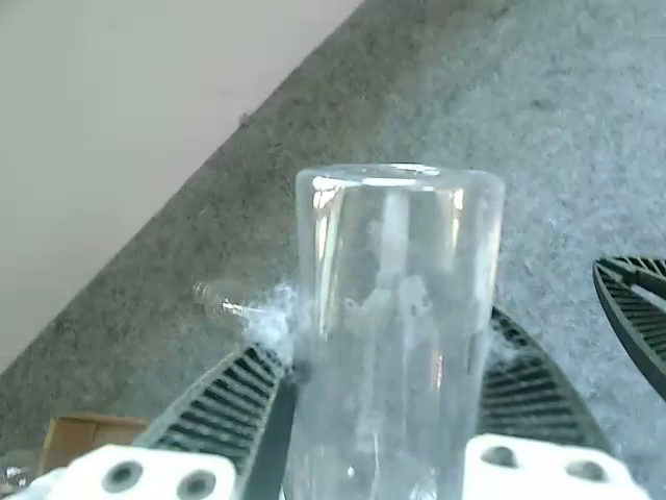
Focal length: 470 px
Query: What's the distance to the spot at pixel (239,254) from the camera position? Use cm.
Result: 40.1 cm
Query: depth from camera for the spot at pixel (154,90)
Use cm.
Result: 37.0 cm
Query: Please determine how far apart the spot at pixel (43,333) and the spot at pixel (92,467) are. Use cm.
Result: 42.9 cm
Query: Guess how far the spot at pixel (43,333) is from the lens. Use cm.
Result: 43.5 cm
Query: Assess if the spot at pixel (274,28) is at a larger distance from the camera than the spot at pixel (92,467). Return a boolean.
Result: True
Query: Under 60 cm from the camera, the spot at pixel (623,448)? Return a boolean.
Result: True
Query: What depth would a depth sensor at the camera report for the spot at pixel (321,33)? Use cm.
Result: 45.2 cm
